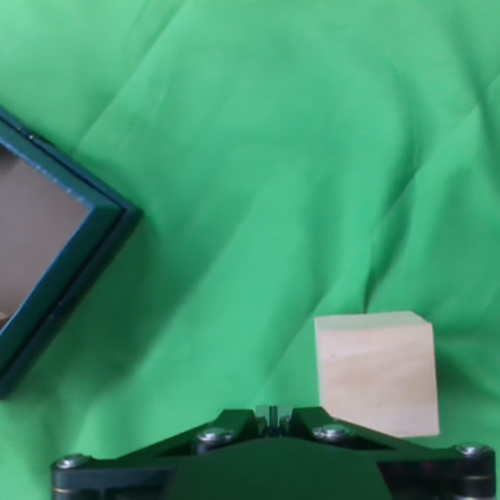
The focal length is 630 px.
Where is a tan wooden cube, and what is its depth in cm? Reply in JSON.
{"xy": [374, 346], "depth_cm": 32.9}
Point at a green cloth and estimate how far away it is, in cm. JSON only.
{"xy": [439, 159], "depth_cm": 38.4}
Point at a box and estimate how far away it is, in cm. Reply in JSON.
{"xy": [20, 227], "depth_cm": 38.6}
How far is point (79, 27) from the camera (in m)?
0.387
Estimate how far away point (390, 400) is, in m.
0.330
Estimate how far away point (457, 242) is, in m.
0.384
